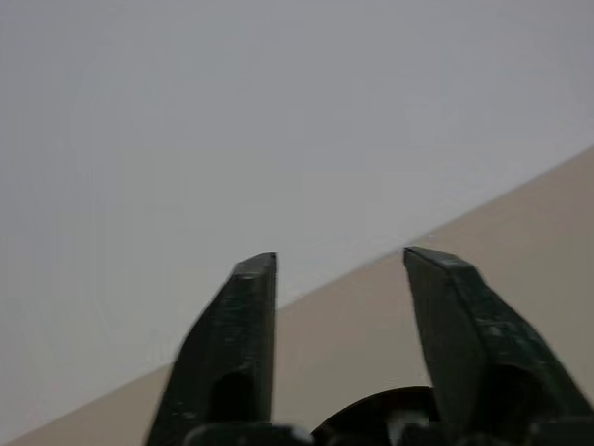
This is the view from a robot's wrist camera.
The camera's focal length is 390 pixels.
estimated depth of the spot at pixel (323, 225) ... 610 mm
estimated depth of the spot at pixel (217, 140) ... 554 mm
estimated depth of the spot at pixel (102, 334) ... 562 mm
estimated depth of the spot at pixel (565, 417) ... 63 mm
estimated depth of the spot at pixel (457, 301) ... 72 mm
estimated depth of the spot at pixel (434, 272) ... 85 mm
